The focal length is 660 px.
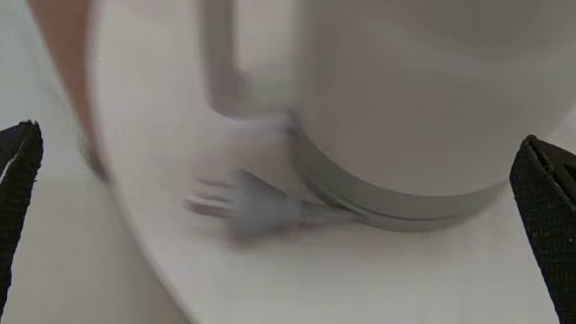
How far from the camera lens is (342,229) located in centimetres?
37.4

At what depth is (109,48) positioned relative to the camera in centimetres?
42.3

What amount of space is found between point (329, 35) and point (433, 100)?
0.050 meters

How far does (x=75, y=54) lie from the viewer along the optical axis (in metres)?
0.913

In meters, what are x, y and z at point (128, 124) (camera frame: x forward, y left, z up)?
(0.397, 0.098, 0.023)

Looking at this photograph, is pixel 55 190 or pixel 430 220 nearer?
pixel 430 220

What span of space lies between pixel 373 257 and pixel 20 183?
0.277 meters

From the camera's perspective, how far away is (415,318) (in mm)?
351

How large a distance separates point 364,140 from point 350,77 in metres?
0.039

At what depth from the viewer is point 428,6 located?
240mm

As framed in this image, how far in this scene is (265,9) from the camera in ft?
1.451

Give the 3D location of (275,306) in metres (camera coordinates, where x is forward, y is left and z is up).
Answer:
(0.349, 0.007, -0.077)

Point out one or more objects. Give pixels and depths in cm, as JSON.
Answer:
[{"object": "kettle", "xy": [463, 41], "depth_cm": 24.7}]

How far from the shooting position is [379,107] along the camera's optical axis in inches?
11.40

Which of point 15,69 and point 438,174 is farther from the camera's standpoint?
point 15,69

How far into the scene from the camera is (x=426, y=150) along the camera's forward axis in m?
0.304

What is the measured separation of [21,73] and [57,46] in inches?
21.12
